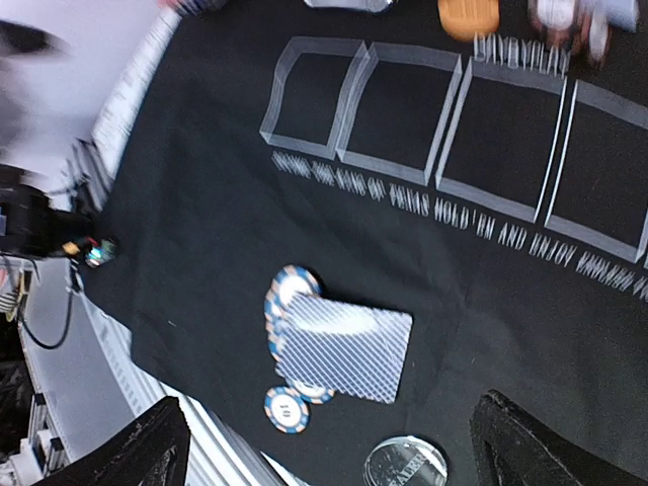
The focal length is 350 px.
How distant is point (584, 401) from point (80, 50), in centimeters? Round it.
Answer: 73 cm.
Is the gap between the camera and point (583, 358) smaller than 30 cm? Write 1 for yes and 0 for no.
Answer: 1
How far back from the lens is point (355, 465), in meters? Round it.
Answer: 0.22 m.
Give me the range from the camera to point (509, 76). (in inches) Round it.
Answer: 8 in.
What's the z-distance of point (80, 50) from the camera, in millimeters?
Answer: 400 mm.
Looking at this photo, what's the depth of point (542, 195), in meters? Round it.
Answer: 0.18 m.
